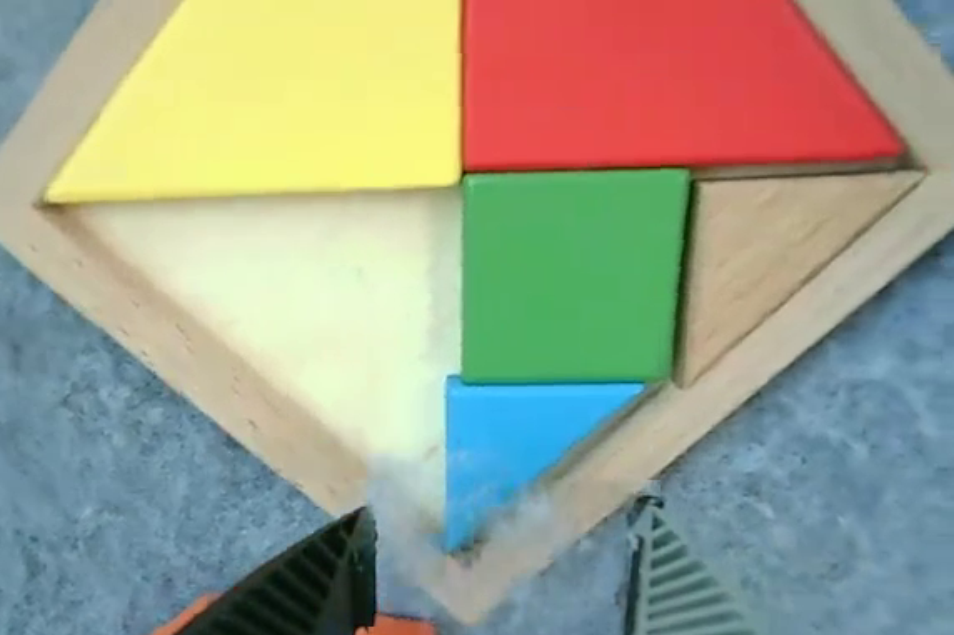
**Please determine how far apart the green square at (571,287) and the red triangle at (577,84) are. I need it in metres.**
0.030 metres

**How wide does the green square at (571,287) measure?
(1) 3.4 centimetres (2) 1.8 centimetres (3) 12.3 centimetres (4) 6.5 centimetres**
(1)

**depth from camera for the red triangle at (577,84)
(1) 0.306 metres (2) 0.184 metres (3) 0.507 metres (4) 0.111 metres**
(4)

